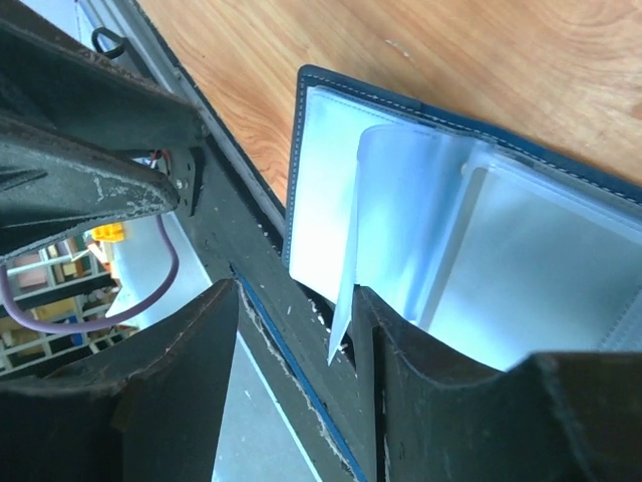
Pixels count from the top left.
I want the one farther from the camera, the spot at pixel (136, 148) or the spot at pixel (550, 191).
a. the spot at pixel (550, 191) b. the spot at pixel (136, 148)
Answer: b
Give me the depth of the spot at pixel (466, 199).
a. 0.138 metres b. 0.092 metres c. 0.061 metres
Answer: a
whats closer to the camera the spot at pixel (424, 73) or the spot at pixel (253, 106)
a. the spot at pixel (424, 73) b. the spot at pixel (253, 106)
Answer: a
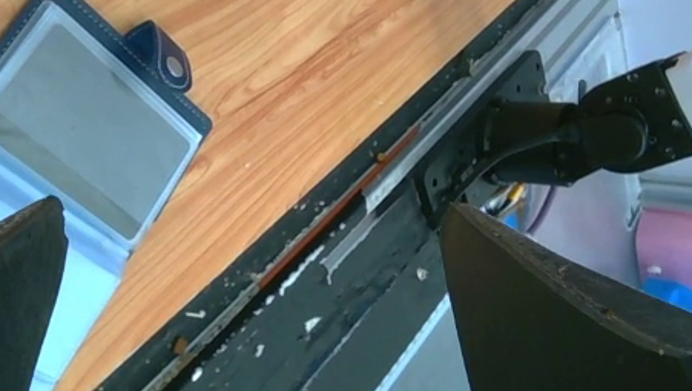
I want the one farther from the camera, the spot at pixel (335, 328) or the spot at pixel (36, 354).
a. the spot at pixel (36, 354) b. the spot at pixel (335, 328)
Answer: b
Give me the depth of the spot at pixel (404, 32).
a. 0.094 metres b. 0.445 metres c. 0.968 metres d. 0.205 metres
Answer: b
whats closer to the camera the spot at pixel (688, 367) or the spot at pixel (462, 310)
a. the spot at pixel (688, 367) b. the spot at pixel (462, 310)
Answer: a
